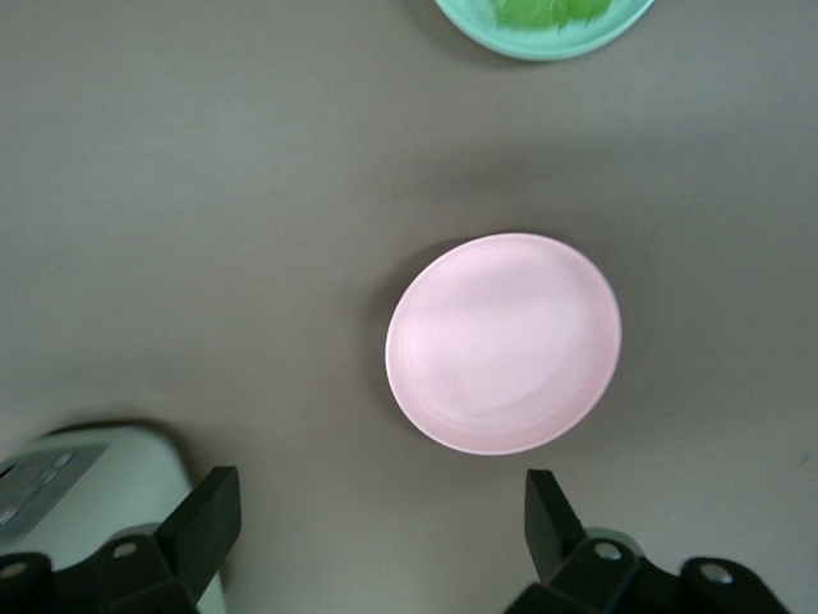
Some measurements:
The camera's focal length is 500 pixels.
Sideways and up-down adjustment to point the claw at the pink plate at [504, 338]?
[1] left 90 mm, up 16 mm [2] right 90 mm, up 16 mm

[2] right 90 mm, up 16 mm

Are the gripper fingertips closer than 200 mm to the blue plate at [543, 44]?
[1] No [2] Yes

[1] No

Tell me the along-axis distance from the gripper's tips to the pink plate at [504, 338].
[1] 525 mm [2] 275 mm

[2] 275 mm

